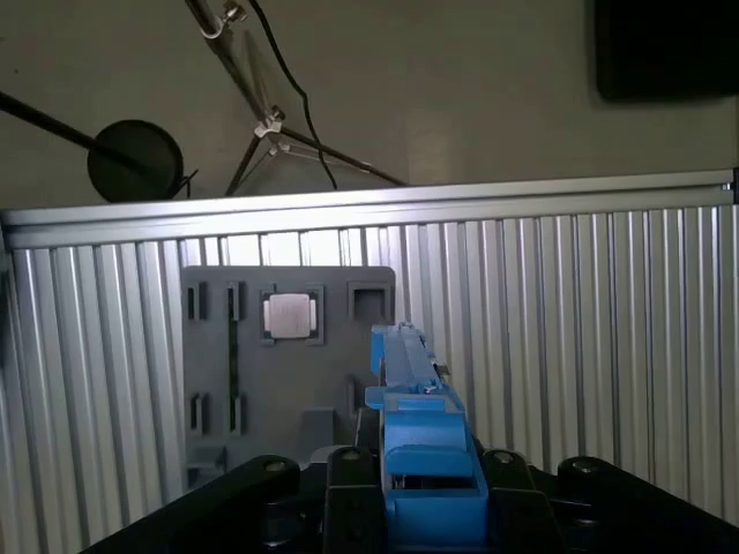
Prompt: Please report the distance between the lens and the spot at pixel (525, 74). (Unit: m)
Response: 1.294 m

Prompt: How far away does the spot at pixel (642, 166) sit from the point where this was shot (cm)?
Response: 131.5 cm

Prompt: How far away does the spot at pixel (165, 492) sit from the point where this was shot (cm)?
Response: 44.8 cm

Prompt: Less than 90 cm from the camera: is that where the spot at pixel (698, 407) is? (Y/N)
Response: Y

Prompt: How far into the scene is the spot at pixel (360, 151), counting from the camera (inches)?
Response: 49.3 in

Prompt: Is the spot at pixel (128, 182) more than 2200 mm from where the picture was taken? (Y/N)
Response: N

